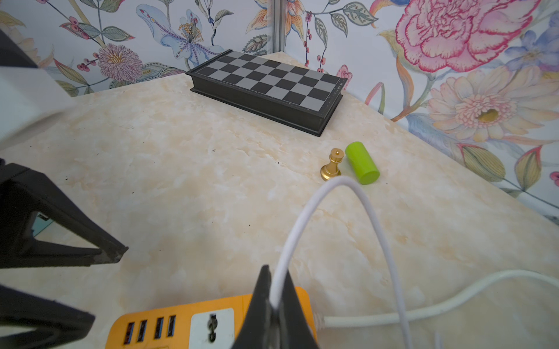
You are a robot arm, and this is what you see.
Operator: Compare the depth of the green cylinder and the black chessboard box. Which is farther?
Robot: the black chessboard box
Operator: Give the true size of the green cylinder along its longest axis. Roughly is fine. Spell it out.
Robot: sixty-two millimetres
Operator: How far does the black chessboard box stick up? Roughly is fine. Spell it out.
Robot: thirty-eight millimetres
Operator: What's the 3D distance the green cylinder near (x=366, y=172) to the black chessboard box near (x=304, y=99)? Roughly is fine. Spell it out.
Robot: one hundred seventy-three millimetres
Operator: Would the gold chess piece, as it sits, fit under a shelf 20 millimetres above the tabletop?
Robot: no
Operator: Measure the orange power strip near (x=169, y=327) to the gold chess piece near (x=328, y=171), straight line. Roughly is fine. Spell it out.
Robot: two hundred thirty-six millimetres
